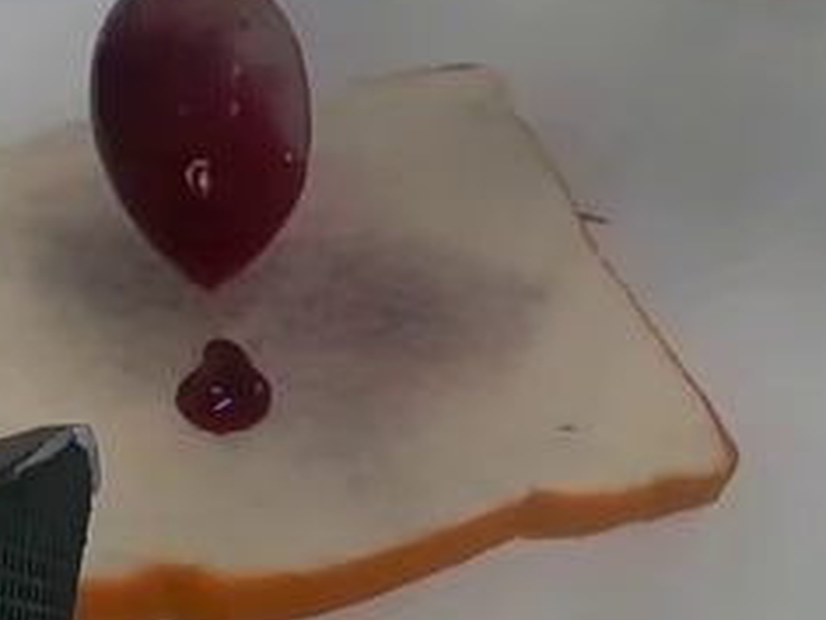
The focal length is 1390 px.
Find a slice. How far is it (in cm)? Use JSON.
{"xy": [477, 390], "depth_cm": 23.6}
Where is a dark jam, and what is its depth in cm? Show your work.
Pixel: (229, 394)
Endpoints: (193, 424), (252, 365)
Span in pixels = √((252 - 193)² + (424 - 365)²) = 83 px
Real span ≈ 1.4 cm
Distance = focal length × real span / span in pixels = 1390 × 1.4 / 83 = 23.4 cm
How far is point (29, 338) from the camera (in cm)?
21.8
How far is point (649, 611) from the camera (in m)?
0.228
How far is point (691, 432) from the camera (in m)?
0.243
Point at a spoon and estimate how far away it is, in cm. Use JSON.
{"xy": [197, 57], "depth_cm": 17.1}
